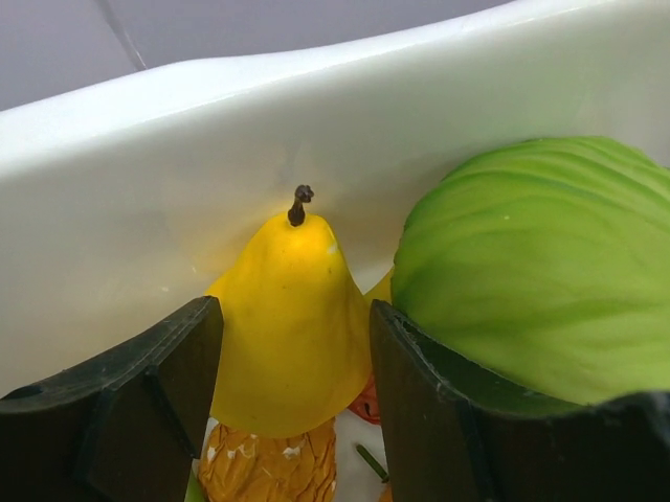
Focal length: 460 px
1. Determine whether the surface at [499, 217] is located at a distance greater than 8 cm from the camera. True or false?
True
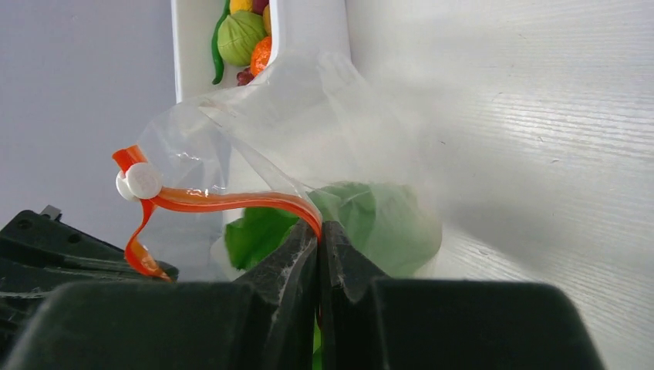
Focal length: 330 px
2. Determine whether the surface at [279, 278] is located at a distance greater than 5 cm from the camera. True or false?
True
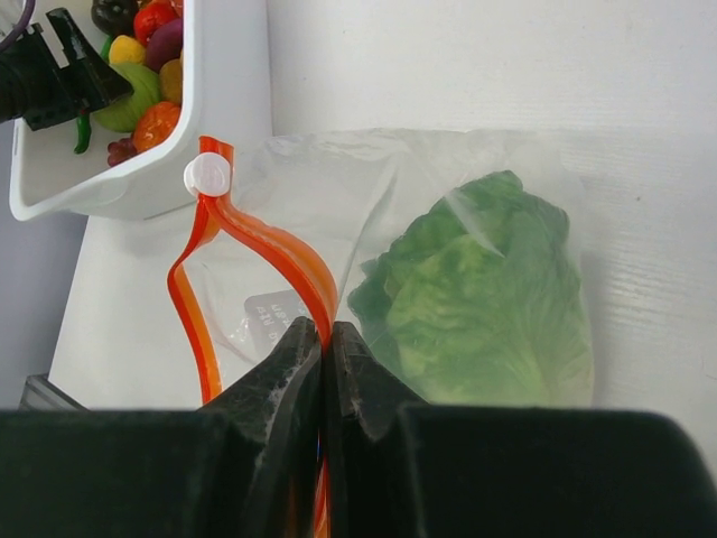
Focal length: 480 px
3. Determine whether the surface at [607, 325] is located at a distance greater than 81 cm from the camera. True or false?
False
